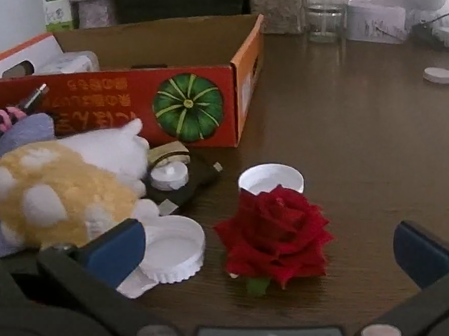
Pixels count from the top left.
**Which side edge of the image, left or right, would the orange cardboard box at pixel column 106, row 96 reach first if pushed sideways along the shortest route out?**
left

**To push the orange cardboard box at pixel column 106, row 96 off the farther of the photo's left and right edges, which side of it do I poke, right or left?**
left

